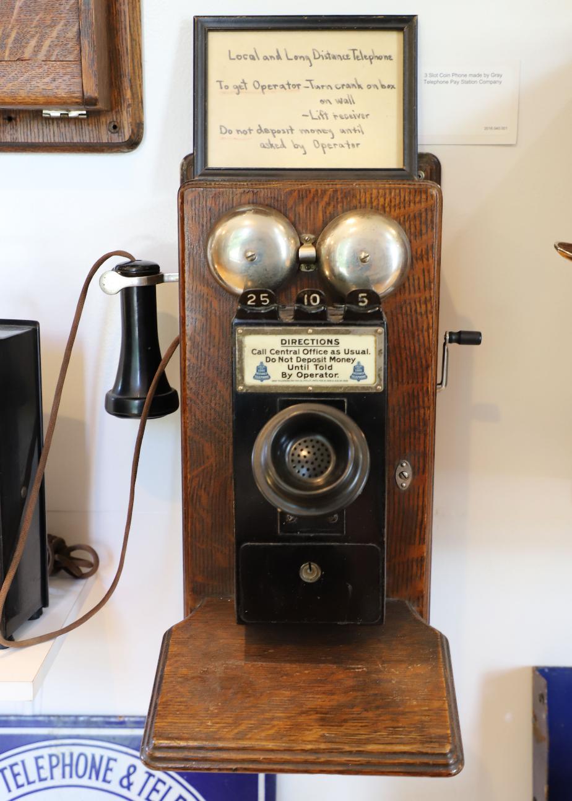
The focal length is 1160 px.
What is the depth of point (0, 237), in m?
1.14
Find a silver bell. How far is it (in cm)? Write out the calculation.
Position in the image: (364, 252)
Edge pixels: (316, 247), (410, 258)
Span in the image = sqrt((410 - 316)^2 + (258 - 247)^2) = 95 px
Physical span: about 7.6 cm
Depth = focal length * physical span / span in the image = 1160 * 7.6 / 95 = 92.8 cm
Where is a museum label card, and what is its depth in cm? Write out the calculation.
Position in the image: (468, 104)
Edge pixels: (420, 109), (517, 99)
Span in the image = sqrt((517 - 420)^2 + (109 - 99)^2) = 98 px
Physical span: about 9.3 cm
Depth = focal length * physical span / span in the image = 1160 * 9.3 / 98 = 110.1 cm
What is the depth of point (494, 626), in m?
1.20
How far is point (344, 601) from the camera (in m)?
0.90
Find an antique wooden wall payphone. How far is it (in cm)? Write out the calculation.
Position in the image: (304, 444)
Edge pixels: (304, 18), (310, 769)
Span in the image = sqrt((310 - 304)^2 + (769 - 18)^2) = 751 px
Physical span: about 58.6 cm
Depth = focal length * physical span / span in the image = 1160 * 58.6 / 751 = 90.5 cm
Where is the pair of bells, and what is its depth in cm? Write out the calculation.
Position in the image: (333, 251)
Edge pixels: (207, 248), (410, 255)
Span in the image = sqrt((410 - 207)^2 + (255 - 248)^2) = 203 px
Physical span: about 16.4 cm
Depth = focal length * physical span / span in the image = 1160 * 16.4 / 203 = 93.7 cm
